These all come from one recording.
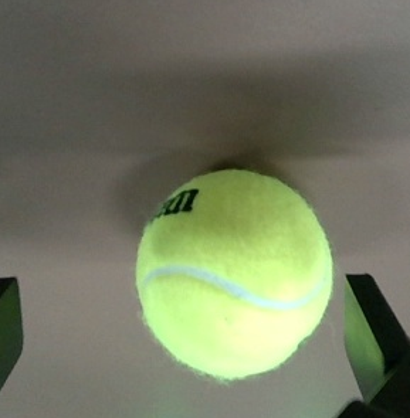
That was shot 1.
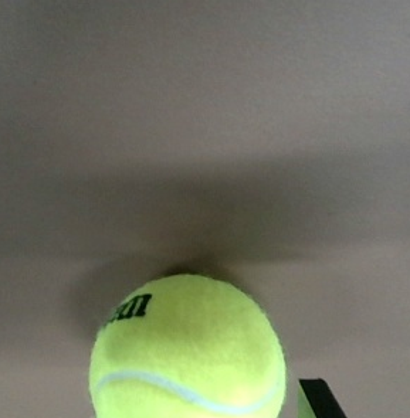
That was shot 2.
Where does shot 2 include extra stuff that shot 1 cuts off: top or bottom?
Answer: top
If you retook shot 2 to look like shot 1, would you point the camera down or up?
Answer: down
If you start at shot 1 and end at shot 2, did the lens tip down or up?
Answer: up
